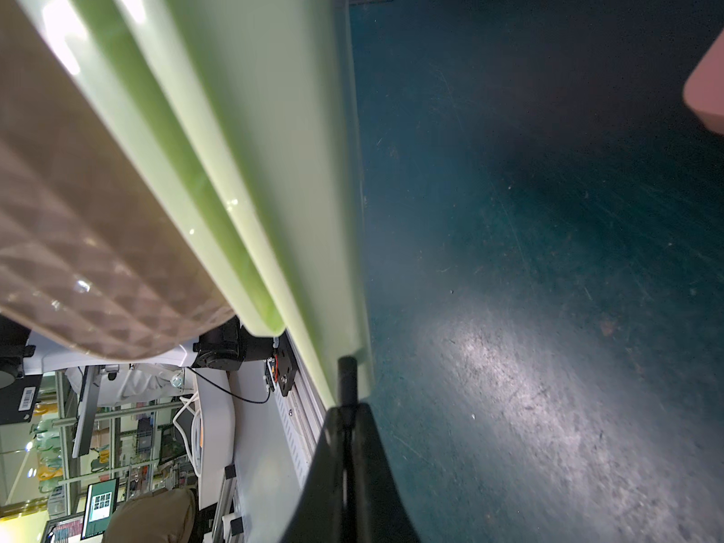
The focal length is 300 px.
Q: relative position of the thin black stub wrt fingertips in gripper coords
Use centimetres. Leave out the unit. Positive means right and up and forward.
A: 0.1, 1.5, 0.5
